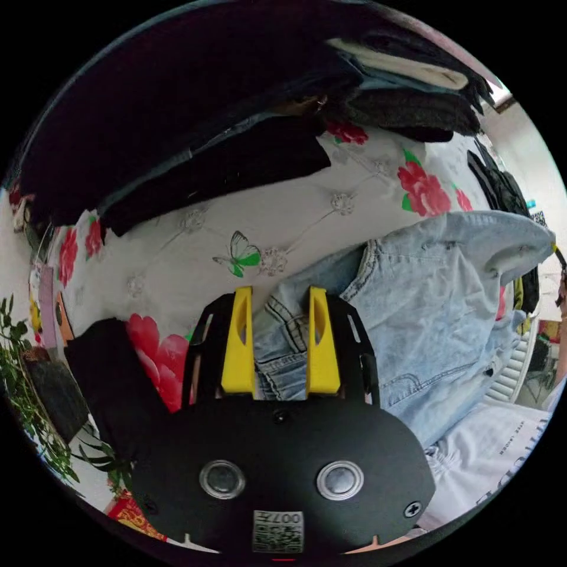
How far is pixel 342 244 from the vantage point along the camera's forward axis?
0.174 m

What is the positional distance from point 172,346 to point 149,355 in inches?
1.64

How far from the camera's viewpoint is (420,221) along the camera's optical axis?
0.606 ft

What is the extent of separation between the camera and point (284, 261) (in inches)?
6.62

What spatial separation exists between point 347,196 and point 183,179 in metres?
0.192

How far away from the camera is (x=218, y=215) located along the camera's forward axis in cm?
16.5

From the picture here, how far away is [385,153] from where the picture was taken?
0.187 meters

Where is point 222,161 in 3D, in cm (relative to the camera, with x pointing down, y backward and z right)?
(-14.0, -14.2, -7.1)

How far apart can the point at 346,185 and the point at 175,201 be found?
20.8cm

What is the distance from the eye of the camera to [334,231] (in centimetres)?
17.4

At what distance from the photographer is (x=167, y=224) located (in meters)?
0.160

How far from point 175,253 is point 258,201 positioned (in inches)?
4.33

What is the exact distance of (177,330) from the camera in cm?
15.7

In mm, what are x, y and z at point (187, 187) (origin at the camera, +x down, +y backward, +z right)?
(-113, -146, -111)

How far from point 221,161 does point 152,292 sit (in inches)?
6.62

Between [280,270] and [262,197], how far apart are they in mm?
86

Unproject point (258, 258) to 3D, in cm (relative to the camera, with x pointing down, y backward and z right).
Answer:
(-3.1, -16.6, -2.9)

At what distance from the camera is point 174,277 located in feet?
0.522
